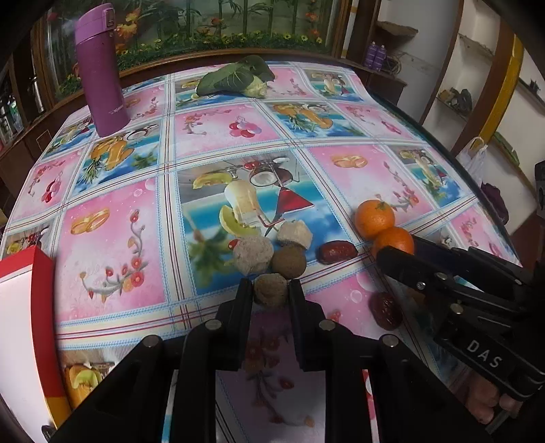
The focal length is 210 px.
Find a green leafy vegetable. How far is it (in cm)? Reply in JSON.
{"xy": [235, 76], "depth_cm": 28.6}
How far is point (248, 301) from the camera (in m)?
0.099
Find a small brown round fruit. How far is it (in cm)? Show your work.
Location: (270, 289)
Opposite edges: (270, 273), (270, 308)
Size in pixels = 308 - 273 = 35 px
Physical size ≈ 2.1 cm
Distance from the camera = focal length · physical size / size in pixels = 210 · 2.1 / 35 = 12.6 cm
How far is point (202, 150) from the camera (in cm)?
21.3
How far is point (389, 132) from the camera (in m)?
0.307
